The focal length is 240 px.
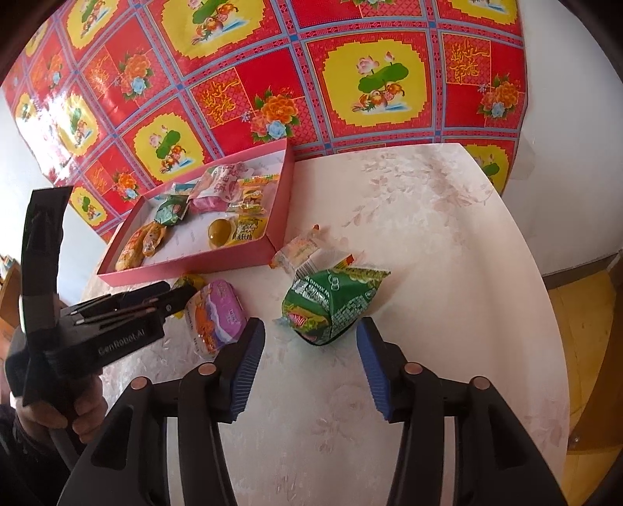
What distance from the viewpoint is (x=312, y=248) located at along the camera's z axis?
0.169 m

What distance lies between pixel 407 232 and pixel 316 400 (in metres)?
0.138

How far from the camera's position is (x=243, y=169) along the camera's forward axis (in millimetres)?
277

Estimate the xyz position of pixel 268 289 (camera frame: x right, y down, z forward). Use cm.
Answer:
(-3.5, 2.2, 18.4)

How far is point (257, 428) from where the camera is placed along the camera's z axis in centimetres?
12.2

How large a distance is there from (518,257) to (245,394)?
19.8cm

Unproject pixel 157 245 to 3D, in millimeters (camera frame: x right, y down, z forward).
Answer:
(-207, -21, 272)

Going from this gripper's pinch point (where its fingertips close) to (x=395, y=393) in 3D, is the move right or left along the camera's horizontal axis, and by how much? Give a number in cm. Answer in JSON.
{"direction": "right", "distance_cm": 2.7}

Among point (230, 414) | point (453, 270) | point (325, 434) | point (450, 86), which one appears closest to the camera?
point (230, 414)

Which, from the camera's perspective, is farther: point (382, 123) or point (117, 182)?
point (117, 182)

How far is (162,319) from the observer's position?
0.151 meters

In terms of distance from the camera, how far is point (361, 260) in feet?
0.576

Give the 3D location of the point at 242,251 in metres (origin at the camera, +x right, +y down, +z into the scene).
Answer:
(-0.055, -0.007, 0.184)

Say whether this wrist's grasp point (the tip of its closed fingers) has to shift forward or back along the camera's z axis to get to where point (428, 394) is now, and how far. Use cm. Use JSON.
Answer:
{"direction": "back", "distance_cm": 6.8}

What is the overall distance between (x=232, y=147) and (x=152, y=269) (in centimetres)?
18.7

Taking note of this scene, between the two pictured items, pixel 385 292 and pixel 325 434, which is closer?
pixel 325 434

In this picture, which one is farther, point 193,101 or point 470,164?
point 193,101

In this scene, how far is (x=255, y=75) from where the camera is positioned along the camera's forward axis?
8.01 inches

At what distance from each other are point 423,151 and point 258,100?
20.4cm

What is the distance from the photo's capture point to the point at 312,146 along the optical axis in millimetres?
284

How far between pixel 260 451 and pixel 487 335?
15.9 cm

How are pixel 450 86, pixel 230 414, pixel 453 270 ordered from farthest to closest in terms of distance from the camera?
pixel 450 86 → pixel 453 270 → pixel 230 414

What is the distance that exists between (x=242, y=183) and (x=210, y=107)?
0.115 metres

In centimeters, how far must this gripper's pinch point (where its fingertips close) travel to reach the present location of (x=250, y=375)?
5.1

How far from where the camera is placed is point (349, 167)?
25.2cm

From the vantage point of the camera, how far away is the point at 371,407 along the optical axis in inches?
4.53

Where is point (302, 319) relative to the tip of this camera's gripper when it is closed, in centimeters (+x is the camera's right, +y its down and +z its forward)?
(-0.7, -0.4, 0.1)
